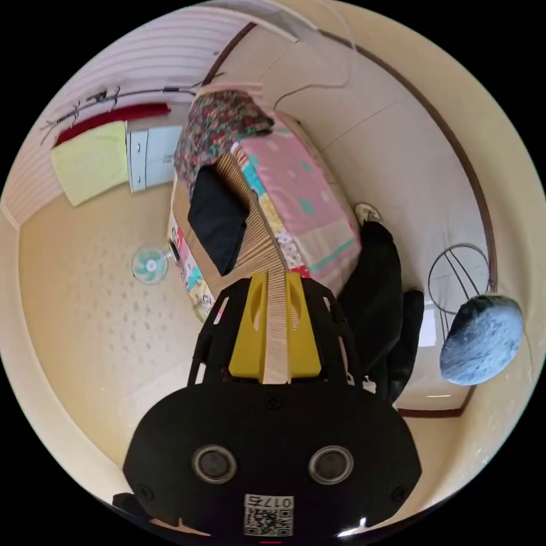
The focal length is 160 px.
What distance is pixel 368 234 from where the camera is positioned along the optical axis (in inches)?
25.02

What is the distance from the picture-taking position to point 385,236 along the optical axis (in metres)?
0.596
